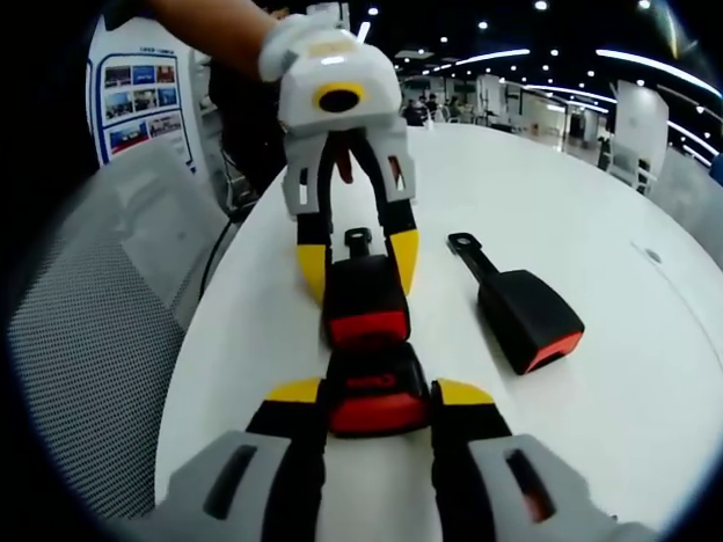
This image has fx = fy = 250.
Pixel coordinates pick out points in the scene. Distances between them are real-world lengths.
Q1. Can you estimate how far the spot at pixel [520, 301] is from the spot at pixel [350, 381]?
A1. 11.0 cm

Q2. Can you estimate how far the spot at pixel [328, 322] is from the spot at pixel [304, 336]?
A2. 3.8 cm

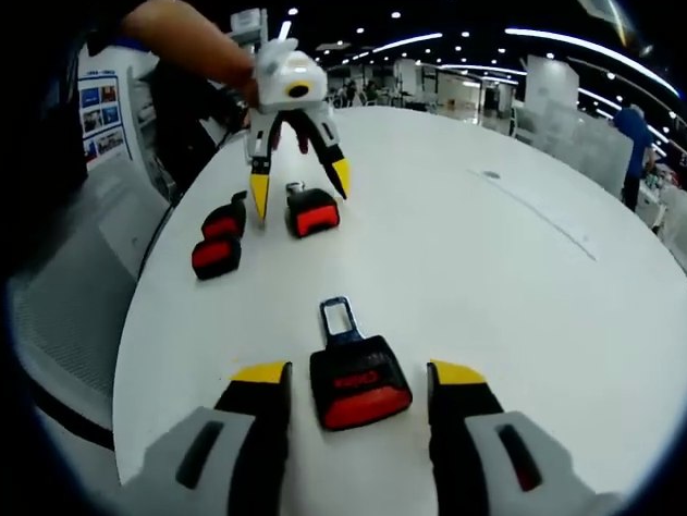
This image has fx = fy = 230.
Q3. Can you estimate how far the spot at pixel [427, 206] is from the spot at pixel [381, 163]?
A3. 17.3 cm

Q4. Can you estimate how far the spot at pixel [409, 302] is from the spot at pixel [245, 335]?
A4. 13.0 cm

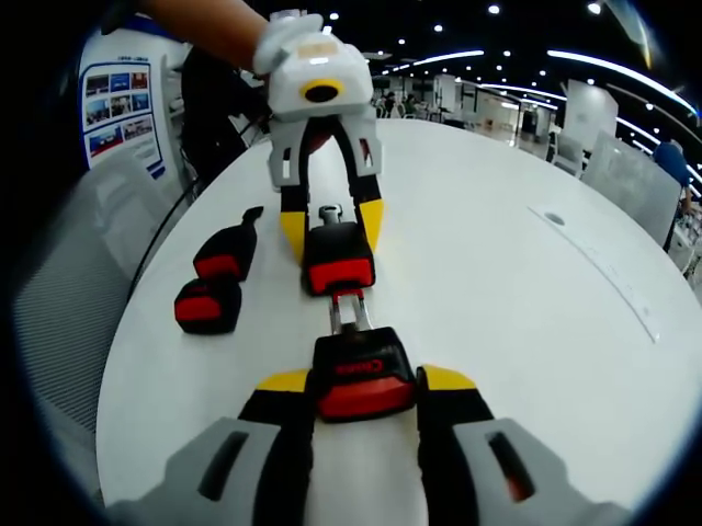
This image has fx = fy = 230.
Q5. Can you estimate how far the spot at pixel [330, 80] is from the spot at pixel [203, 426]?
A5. 23.3 cm

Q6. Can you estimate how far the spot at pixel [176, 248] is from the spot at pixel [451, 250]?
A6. 34.2 cm

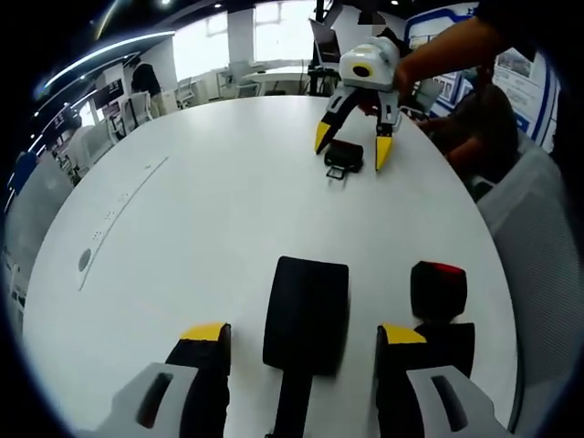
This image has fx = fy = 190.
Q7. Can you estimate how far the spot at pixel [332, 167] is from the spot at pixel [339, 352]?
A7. 20.8 cm

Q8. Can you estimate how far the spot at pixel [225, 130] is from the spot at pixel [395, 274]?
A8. 39.2 cm

